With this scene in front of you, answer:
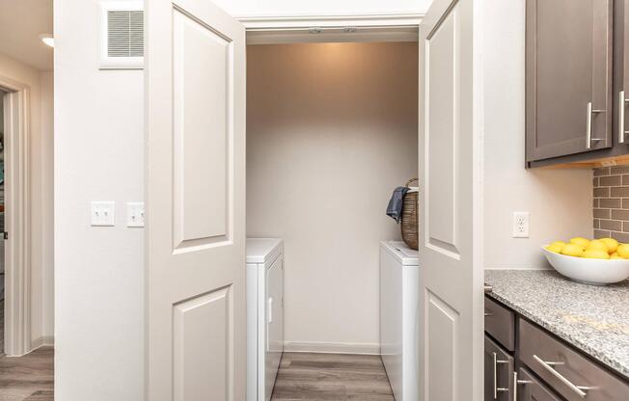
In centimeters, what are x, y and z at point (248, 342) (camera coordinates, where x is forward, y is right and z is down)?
(180, -36, 78)

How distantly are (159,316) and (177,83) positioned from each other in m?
0.89

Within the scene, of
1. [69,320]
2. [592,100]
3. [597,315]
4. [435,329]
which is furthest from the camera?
[69,320]

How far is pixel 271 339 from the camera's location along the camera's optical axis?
2.07 metres

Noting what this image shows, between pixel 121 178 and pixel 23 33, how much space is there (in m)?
1.51

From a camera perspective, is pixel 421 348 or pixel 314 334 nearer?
pixel 421 348

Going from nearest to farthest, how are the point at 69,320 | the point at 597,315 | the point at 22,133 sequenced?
the point at 597,315, the point at 69,320, the point at 22,133

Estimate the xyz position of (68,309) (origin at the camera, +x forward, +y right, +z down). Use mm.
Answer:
(1634, -1229, 546)

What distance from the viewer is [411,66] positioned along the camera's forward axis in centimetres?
271

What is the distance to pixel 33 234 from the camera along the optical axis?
2.70 meters

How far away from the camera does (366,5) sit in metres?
1.62

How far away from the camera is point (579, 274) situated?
1.25m

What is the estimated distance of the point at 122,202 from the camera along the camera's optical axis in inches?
64.6

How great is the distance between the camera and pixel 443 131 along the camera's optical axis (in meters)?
1.29

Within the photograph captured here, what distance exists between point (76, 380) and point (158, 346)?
84 cm

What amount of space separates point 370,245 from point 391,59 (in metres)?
1.55

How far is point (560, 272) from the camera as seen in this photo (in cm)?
134

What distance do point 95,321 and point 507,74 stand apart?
2.38 metres

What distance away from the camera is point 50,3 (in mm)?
1903

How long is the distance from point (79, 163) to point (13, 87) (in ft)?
5.29

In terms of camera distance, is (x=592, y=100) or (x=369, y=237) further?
(x=369, y=237)

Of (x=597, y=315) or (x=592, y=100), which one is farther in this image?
(x=592, y=100)

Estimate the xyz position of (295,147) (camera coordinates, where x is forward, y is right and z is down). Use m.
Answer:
(2.77, -0.16, -0.45)
